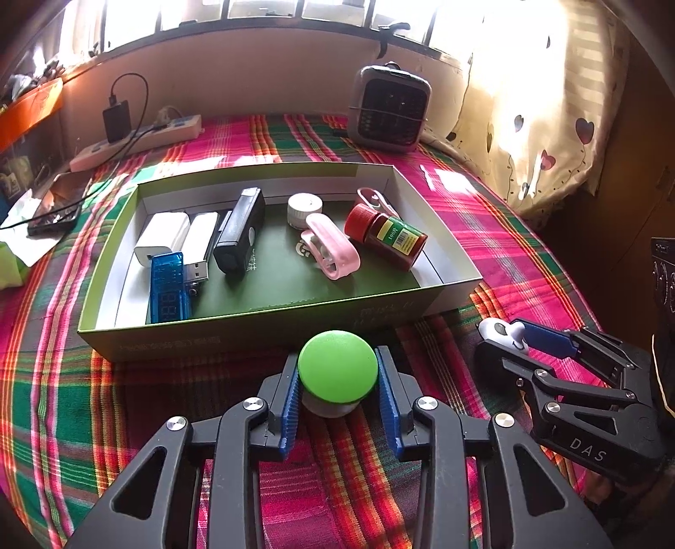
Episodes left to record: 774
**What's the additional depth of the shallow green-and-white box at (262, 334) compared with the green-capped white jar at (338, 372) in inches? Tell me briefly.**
The gap is 0.9 inches.

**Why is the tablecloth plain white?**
It isn't; it's a colourful plaid.

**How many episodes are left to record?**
774 episodes

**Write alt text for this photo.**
A gripper holds a green-topped object in front of an open box of small items on a plaid cloth.

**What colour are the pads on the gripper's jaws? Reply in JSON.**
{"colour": "blue"}

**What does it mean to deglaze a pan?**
Loosening browned bits with liquid.

